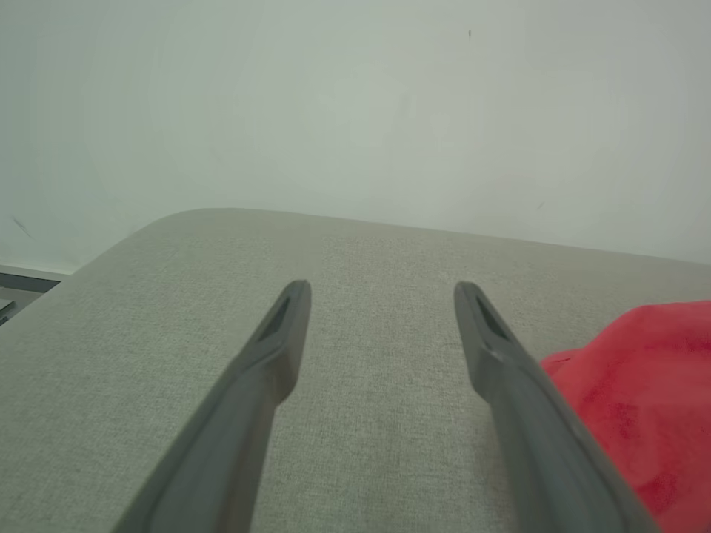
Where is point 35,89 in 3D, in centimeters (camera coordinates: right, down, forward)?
(-56.8, -31.4, 63.1)

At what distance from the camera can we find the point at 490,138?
58.4cm

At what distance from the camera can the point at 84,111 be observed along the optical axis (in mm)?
639

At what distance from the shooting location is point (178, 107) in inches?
24.35

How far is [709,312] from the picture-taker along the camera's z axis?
0.213 m

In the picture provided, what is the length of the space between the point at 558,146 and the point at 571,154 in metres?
0.026

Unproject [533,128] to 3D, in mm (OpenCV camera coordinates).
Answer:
(289, -225, 569)

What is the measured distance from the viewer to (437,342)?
0.266 metres

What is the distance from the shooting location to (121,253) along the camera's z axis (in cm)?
38.4

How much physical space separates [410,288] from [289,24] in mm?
469

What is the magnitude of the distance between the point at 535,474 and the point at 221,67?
68.2cm

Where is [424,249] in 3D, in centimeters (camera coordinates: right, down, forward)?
(7.8, -1.9, 40.3)

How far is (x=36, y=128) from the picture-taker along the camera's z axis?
2.169ft

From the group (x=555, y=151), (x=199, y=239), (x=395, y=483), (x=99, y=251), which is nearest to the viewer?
(x=395, y=483)

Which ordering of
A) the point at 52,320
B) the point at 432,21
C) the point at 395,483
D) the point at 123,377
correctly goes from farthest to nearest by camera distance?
1. the point at 432,21
2. the point at 52,320
3. the point at 123,377
4. the point at 395,483

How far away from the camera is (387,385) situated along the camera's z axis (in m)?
0.234

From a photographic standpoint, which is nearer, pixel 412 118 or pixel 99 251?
pixel 412 118

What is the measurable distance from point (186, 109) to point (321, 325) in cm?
53.1

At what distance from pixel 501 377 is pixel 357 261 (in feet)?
0.977

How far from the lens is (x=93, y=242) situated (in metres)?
0.757

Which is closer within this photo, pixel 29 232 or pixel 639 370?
pixel 639 370

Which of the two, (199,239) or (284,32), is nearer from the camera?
(199,239)

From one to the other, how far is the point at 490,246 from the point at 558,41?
0.349 meters
